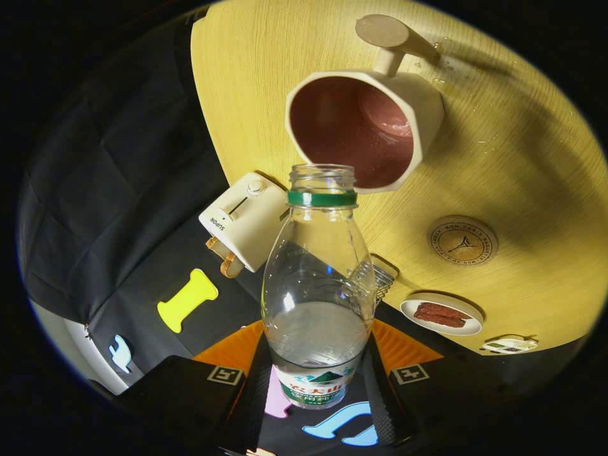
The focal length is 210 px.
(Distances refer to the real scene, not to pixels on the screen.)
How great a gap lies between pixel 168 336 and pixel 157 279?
0.290 meters

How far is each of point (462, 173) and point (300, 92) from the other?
17.0 centimetres

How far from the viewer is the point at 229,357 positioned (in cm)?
8.2

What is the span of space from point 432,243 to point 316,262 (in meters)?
0.260

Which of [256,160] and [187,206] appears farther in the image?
[187,206]

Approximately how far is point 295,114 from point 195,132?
0.863 meters

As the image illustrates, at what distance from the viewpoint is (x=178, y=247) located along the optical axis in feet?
2.613

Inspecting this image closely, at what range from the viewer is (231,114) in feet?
1.048

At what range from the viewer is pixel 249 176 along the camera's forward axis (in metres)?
0.425

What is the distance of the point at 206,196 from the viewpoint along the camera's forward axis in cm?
92.0

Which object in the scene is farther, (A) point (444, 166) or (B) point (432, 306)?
(B) point (432, 306)

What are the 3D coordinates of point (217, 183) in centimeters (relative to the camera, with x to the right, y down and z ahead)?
(-42.1, -24.6, 92.8)

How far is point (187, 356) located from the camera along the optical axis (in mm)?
515

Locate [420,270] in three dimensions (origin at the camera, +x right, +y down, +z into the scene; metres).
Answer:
(0.226, 0.094, 0.350)

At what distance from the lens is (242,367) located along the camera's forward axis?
2.96 inches

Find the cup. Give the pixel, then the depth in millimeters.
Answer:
(366, 126), 163 millimeters

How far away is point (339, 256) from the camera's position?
8.7 centimetres

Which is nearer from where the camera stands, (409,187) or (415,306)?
(409,187)

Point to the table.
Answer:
(530, 190)
